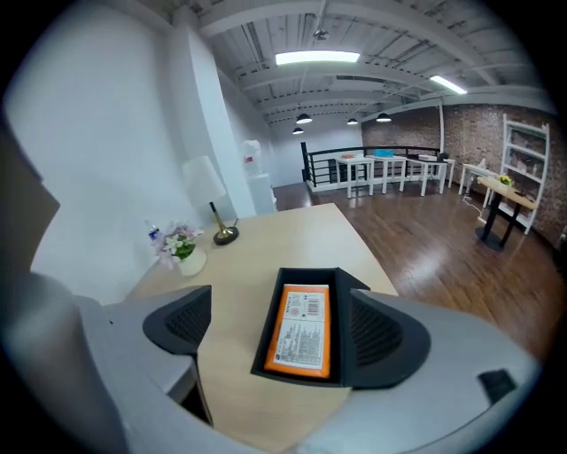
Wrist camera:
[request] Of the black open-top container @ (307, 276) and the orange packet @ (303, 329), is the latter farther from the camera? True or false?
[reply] false
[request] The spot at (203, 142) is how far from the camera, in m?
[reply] 0.845m
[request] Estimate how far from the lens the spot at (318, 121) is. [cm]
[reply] 454.2cm
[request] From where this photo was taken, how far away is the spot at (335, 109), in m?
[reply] 4.026m
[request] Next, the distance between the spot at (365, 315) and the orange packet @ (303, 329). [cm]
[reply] 16.4cm
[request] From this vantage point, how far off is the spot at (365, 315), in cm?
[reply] 5.7cm
